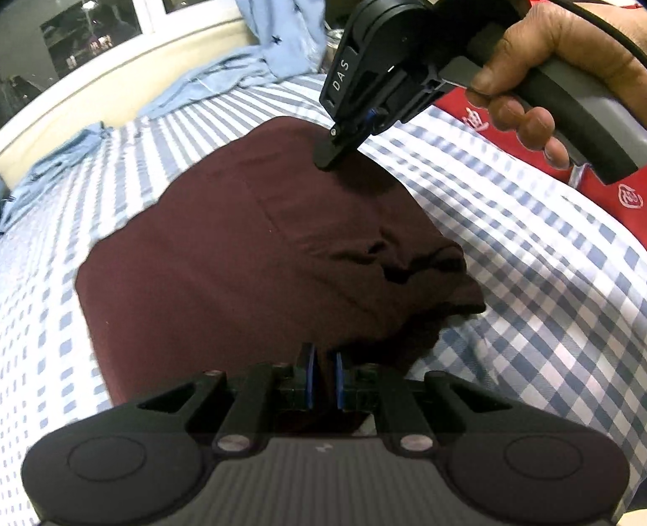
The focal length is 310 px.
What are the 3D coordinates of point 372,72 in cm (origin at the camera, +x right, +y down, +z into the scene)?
(2.5, -9.7, 13.7)

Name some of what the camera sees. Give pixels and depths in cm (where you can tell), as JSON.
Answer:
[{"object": "maroon garment", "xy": [238, 255]}, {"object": "blue-and-white checked bedsheet", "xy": [552, 288], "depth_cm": 24.6}]

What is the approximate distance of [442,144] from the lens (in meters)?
0.43

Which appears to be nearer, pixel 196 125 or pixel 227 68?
pixel 196 125

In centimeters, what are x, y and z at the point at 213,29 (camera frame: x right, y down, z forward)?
(-40.4, -86.2, 85.8)

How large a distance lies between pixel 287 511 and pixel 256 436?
0.02 m

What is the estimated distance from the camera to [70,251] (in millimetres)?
431

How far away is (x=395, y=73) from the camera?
0.14 meters

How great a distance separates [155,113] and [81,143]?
295mm

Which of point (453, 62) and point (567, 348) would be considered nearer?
point (453, 62)

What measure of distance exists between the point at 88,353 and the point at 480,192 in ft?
1.68

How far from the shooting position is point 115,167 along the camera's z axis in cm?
61.7

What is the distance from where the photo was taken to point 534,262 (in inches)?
10.66

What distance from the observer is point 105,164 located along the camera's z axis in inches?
25.91

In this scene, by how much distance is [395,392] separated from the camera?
0.08 metres

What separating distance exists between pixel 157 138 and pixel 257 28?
2.013 feet

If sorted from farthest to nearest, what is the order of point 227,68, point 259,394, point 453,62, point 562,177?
point 227,68
point 562,177
point 453,62
point 259,394

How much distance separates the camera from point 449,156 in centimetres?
40.5
